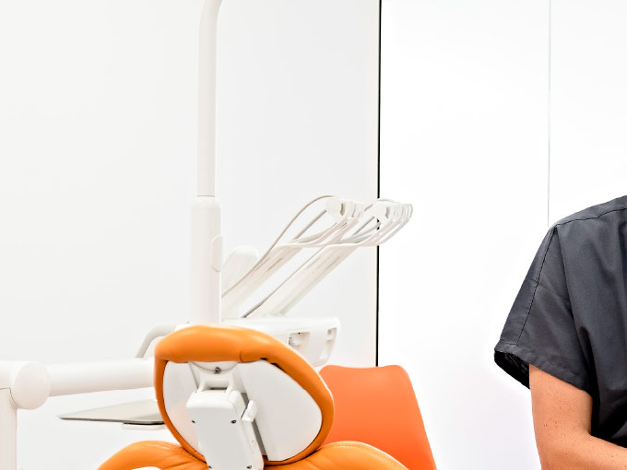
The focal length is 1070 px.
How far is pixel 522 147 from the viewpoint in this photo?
263 cm

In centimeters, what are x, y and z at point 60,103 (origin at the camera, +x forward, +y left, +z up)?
(247, 56, 29)

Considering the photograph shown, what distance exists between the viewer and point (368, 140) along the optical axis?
2966mm

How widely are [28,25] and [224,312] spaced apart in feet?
3.42

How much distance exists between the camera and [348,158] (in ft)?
9.79

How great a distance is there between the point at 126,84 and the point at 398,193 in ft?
2.55

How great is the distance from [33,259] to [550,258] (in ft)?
4.01

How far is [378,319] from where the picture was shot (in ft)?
9.66

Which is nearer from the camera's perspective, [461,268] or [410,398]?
[410,398]

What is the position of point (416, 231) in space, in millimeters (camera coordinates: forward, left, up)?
(2857, -278, 9)

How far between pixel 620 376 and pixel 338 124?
148 centimetres

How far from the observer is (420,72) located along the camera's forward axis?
2849mm

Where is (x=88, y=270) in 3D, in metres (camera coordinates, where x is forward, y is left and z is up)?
(2.54, 0.51, -0.08)

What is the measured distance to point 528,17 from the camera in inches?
104

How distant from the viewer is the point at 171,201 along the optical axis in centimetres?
268

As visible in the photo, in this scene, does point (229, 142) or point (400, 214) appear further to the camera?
point (229, 142)

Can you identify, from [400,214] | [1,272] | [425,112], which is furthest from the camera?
[425,112]

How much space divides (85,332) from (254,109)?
0.73 m

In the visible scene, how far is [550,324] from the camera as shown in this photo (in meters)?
1.69

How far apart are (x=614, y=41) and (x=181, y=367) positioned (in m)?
1.68

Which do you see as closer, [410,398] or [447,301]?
[410,398]

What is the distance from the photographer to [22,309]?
95.5 inches

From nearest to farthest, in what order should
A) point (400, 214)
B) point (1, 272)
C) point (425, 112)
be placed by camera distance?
point (400, 214) < point (1, 272) < point (425, 112)
